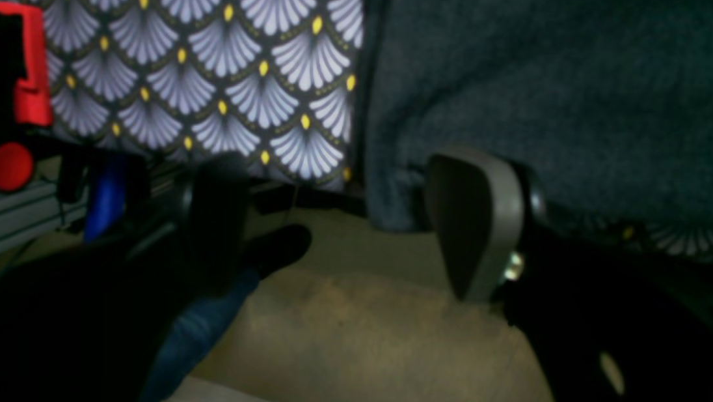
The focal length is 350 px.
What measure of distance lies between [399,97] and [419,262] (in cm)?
91.5

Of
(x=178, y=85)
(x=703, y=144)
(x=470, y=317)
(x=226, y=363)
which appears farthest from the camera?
(x=226, y=363)

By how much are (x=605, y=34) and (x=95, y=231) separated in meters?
0.306

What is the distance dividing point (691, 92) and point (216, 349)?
1.390m

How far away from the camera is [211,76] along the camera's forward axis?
0.155 metres

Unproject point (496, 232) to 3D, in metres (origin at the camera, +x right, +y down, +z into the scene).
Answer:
(0.027, 0.006, 0.070)

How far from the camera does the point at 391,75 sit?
134mm

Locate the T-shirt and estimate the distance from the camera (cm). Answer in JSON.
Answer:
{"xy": [542, 56], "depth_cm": 12.9}

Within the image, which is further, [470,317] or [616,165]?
[470,317]

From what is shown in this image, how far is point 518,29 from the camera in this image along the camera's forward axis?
12.8cm

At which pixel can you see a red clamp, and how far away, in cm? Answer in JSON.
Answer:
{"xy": [21, 88], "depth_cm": 16.3}

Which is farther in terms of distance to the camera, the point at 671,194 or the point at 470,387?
the point at 470,387

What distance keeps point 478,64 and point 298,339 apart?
116.8cm

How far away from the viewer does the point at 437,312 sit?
1.042m

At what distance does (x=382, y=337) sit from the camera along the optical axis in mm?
1101

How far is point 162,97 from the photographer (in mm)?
162

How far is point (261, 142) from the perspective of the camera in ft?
0.523

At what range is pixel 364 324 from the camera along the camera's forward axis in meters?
1.100

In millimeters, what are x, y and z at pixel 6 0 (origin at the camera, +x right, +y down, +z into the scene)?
(-164, -94, 157)
